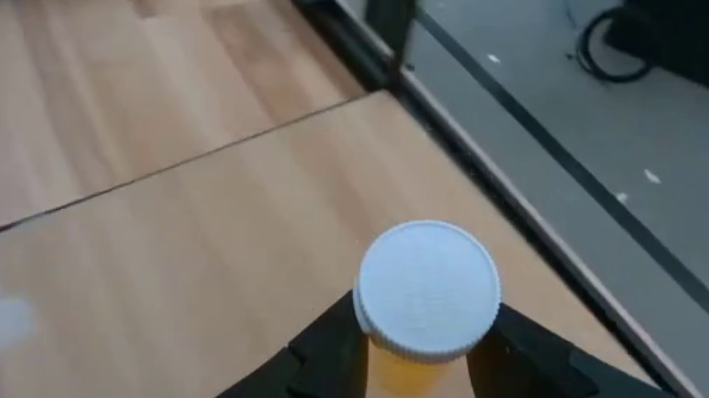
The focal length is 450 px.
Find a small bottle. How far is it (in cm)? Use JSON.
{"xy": [415, 355], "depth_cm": 7.8}
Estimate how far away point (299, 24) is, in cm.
34.1
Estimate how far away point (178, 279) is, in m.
0.171
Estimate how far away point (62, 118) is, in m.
0.264
